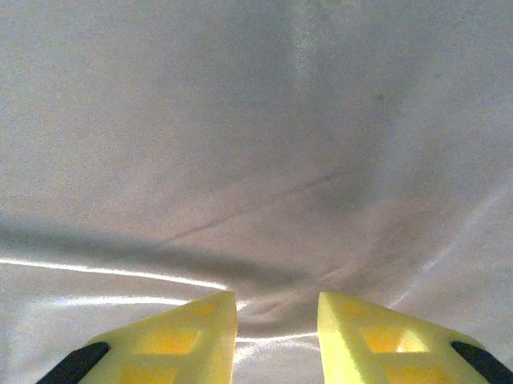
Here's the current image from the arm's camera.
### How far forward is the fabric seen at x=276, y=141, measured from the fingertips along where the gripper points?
3.2 centimetres.

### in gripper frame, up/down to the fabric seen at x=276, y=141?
Up 3.8 centimetres.

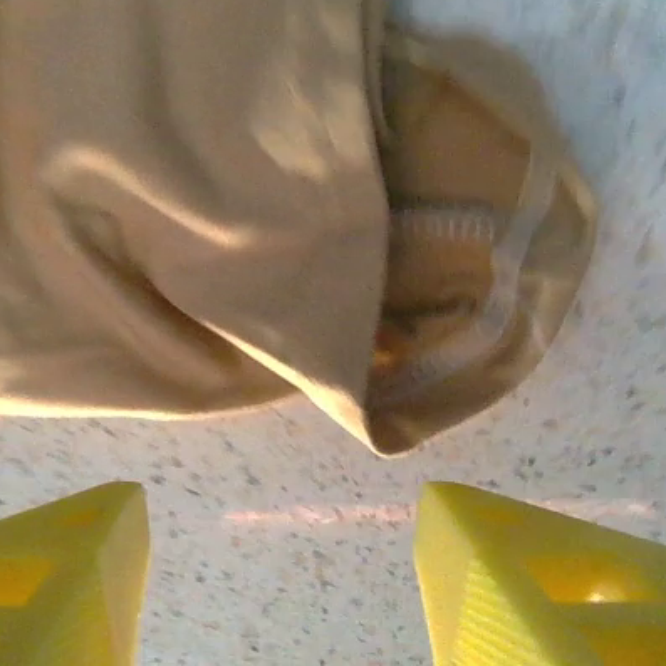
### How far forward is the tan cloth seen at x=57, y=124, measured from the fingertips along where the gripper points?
11.1 centimetres.

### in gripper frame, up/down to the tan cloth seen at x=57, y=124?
Up 2.8 centimetres.

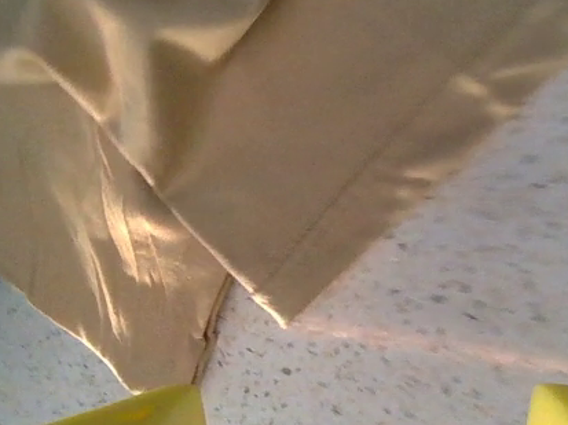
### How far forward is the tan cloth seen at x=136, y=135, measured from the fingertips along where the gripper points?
12.5 centimetres.

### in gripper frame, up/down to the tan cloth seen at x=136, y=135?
Up 0.8 centimetres.

